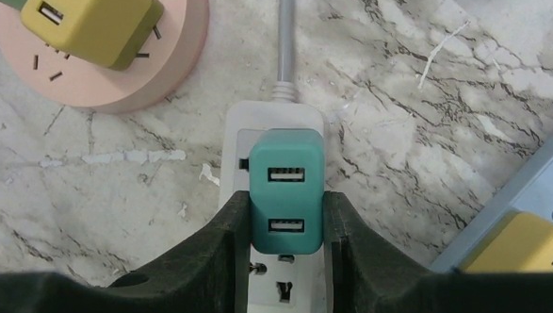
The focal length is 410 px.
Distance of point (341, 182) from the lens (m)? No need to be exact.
It's roughly 0.22 m from the lens.

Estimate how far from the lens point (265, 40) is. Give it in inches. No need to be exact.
Around 9 in.

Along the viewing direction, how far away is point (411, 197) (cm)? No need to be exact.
21 cm, roughly.

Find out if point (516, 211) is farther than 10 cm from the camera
yes

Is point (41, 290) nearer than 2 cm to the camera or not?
no

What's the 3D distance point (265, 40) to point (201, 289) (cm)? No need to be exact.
The distance is about 18 cm.

